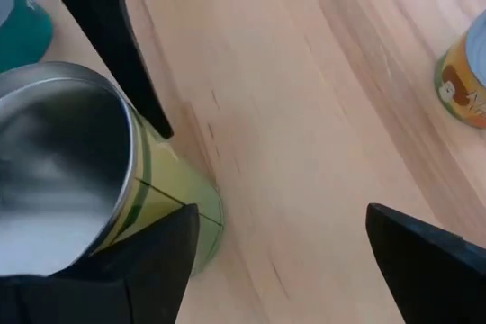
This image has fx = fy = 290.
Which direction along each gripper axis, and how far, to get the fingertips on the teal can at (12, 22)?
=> 170 millimeters left; 76 millimeters up; 113 millimeters forward
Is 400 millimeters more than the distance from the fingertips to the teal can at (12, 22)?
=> yep
